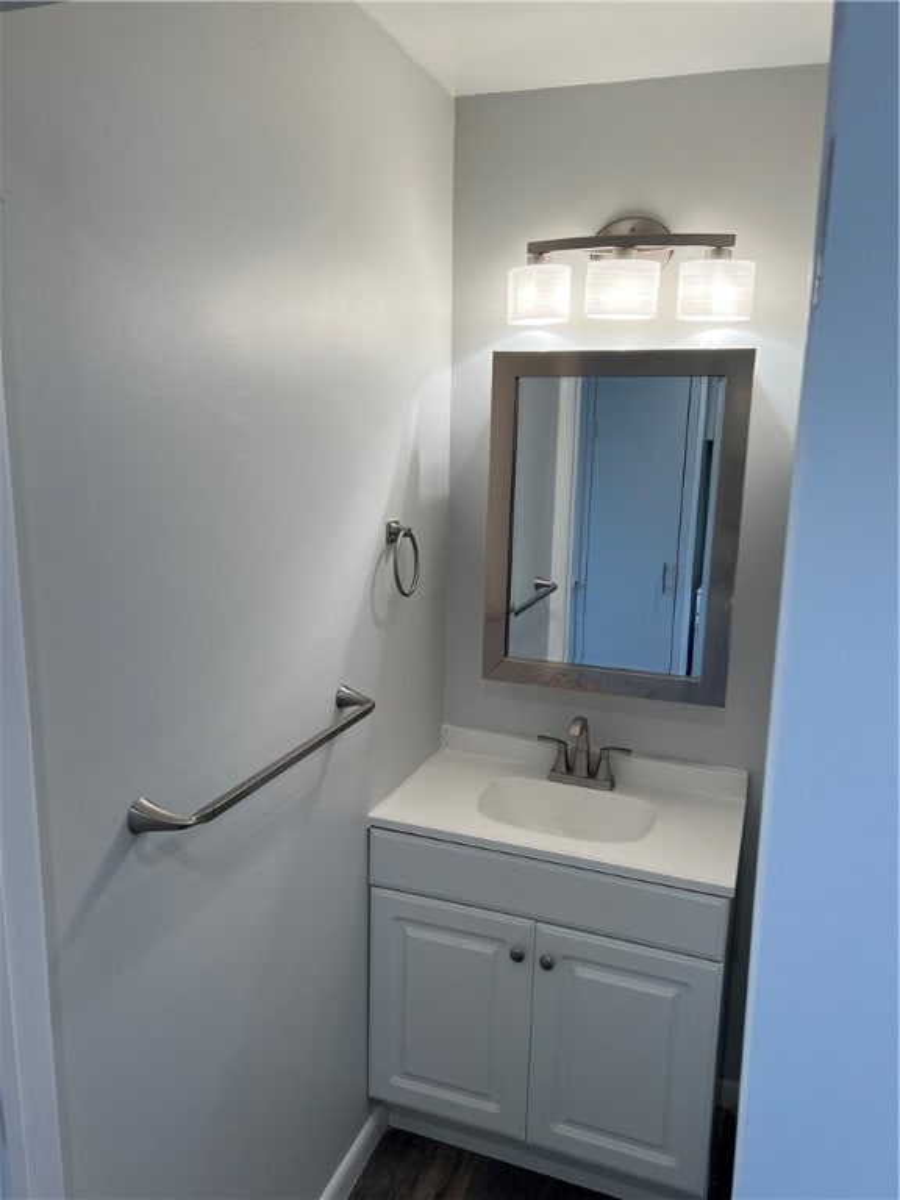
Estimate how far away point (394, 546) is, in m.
1.922
